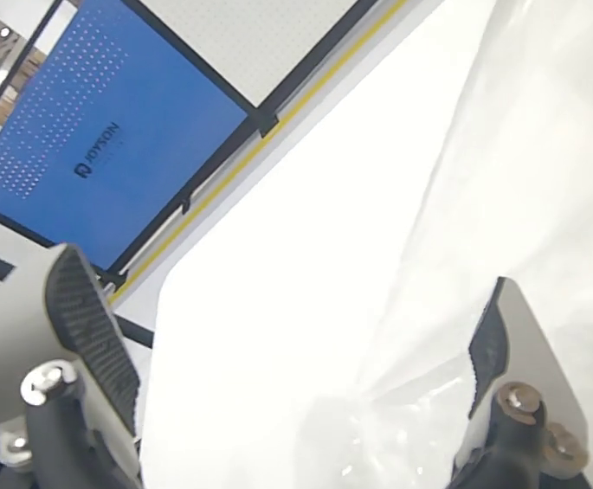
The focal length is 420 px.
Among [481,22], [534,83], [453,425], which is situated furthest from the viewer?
[481,22]

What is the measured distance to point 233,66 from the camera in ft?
6.929

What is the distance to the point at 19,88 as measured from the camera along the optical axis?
203.6 centimetres

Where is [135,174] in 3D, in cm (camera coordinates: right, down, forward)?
(-90.8, -39.8, 231.9)

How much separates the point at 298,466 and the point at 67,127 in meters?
2.349

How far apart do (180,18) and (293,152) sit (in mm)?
1910

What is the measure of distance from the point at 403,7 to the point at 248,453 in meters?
2.149

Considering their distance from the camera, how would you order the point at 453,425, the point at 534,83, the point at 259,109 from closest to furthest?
1. the point at 453,425
2. the point at 534,83
3. the point at 259,109

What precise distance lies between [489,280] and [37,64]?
2.468 m

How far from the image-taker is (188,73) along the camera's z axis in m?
2.082

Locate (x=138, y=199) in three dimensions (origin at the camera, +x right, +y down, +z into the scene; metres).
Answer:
(-0.929, -0.266, 2.410)

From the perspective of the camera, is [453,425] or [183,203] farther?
[183,203]

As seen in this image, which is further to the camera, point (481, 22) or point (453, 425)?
point (481, 22)

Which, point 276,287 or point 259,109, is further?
point 259,109

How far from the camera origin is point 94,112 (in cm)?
208.6

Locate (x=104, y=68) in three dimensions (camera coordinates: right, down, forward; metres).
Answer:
(-0.934, -0.856, 1.987)

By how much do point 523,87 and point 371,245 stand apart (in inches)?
4.62

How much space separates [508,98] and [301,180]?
0.167 metres

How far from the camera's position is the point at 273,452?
8.53 inches

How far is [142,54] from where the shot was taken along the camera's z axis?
6.520 ft

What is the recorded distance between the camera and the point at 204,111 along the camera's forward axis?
2.206 m

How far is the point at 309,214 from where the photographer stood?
315 mm

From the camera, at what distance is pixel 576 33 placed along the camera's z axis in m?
0.217
